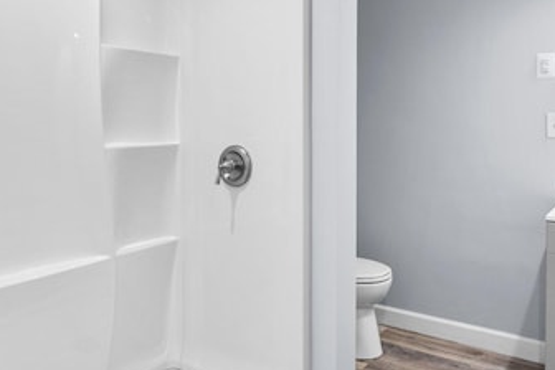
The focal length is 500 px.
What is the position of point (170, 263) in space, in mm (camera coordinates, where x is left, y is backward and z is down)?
(494, -2449, 357)

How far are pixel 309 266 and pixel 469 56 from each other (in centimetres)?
164

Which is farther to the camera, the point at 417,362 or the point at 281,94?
the point at 417,362

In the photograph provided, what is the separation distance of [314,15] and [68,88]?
1.01 m

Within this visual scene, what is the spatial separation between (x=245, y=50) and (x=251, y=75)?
116 millimetres

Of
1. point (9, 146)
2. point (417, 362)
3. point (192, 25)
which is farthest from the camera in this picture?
point (417, 362)

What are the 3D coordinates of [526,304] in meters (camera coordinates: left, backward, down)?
(-1.37, -2.73, 0.65)

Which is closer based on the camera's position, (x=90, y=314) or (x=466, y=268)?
(x=90, y=314)

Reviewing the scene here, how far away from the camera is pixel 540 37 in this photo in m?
2.51

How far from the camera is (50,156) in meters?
1.94

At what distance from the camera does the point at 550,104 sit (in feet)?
8.30

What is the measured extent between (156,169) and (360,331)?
1.42 m

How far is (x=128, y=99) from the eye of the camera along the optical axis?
223cm

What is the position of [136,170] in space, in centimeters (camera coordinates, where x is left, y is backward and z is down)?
(62, -228, -7)

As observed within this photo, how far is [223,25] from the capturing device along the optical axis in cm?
217

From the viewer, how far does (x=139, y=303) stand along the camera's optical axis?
2.35 m

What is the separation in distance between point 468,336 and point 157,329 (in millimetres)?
1745

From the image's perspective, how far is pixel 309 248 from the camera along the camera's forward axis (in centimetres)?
204

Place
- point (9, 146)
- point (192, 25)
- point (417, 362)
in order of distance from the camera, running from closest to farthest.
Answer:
1. point (9, 146)
2. point (192, 25)
3. point (417, 362)

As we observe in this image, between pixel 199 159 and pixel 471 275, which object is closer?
pixel 199 159

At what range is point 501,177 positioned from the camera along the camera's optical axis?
274cm

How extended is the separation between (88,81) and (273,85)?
743 mm

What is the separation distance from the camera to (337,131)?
194 cm
